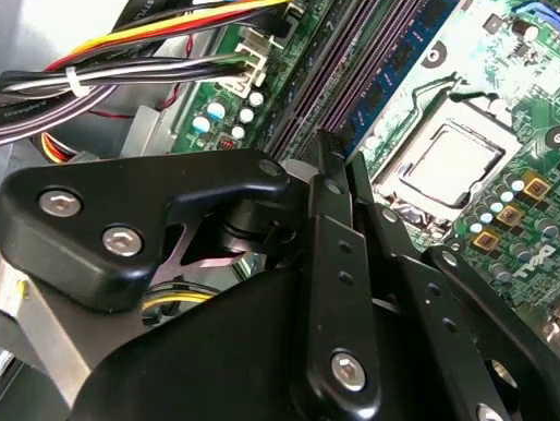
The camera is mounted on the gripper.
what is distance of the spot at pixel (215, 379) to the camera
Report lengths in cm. 6.5
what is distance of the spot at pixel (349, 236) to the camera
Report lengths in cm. 10.2
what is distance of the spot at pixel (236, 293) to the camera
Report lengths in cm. 8.1
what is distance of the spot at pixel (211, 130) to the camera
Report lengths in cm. 20.0
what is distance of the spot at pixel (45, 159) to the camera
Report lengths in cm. 19.0
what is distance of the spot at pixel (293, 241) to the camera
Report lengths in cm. 11.1
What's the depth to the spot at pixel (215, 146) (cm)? 19.9
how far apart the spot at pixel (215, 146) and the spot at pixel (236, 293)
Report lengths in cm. 12.8
